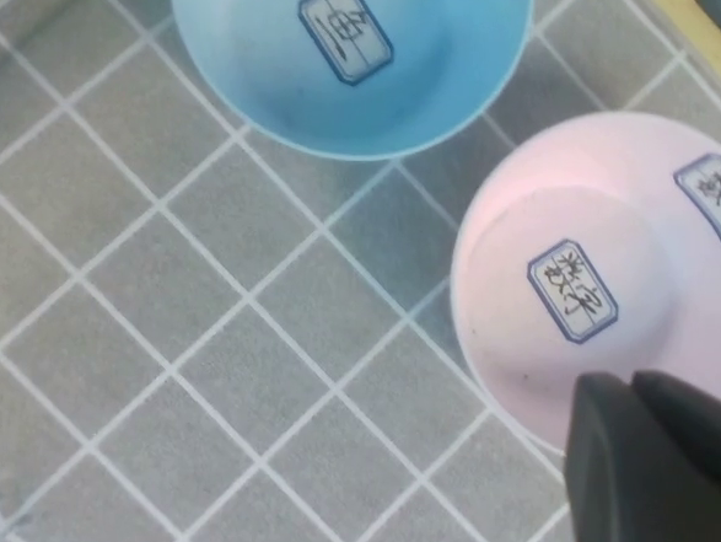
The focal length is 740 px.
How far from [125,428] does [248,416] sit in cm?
4.4

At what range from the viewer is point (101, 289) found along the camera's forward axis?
0.268 metres

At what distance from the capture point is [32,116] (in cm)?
27.0

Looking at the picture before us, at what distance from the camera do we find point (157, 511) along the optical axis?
0.266 metres

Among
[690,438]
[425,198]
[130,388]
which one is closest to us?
[690,438]

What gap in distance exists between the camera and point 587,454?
109mm

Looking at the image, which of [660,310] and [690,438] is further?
[660,310]

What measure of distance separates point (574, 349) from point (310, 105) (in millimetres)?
140

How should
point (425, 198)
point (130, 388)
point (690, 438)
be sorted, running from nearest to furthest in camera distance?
1. point (690, 438)
2. point (130, 388)
3. point (425, 198)

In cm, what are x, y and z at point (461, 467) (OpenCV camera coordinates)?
(3.8, 7.5, 28.2)

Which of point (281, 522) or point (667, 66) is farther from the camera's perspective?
point (667, 66)

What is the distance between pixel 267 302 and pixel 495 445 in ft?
0.337

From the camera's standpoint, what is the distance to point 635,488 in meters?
0.080

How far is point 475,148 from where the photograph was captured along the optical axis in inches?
11.57

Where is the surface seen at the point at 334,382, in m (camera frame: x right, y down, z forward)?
(-0.010, 0.042, 0.278)

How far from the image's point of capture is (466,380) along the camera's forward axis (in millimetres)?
285

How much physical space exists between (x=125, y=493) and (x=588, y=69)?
0.792ft

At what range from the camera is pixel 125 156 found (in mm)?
273

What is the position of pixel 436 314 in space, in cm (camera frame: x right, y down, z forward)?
(2.9, 1.7, 28.6)

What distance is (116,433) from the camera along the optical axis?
0.872 ft

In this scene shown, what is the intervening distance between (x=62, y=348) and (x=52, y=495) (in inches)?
2.05

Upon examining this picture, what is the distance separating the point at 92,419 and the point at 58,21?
14.6 centimetres

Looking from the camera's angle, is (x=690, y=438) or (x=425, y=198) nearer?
(x=690, y=438)
